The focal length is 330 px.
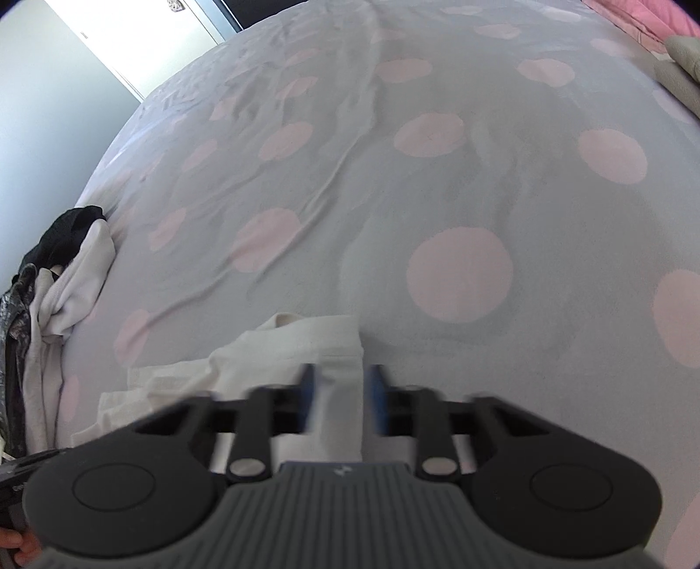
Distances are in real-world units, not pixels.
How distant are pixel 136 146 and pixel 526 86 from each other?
0.877 m

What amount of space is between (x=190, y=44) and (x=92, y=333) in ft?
7.426

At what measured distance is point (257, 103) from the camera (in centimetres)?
44.7

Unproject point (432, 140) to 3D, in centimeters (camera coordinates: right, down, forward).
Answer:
(7.8, -14.0, 26.6)

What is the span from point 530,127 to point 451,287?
181mm

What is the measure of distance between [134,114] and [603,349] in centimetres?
156.3

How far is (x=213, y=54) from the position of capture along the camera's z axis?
88.0 cm

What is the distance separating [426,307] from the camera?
201 mm

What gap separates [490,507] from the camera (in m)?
0.044

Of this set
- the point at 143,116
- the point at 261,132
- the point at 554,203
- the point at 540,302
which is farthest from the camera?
the point at 143,116

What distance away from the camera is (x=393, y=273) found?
22.0 cm

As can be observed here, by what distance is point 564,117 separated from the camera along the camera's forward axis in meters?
0.224

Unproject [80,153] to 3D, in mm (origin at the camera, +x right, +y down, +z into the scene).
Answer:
(-1655, -886, 1392)

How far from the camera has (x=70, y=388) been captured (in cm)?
33.2

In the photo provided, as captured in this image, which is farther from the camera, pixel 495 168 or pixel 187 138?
pixel 187 138

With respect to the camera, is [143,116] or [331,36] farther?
[143,116]

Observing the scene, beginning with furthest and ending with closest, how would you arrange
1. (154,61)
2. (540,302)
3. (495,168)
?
(154,61)
(495,168)
(540,302)

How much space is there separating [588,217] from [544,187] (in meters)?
0.042

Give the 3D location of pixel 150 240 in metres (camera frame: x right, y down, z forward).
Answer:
(-0.262, -0.074, 0.380)

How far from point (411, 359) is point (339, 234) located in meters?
0.116

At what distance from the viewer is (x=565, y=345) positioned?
15.6 cm

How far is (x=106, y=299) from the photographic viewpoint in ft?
1.215

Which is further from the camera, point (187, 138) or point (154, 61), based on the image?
point (154, 61)
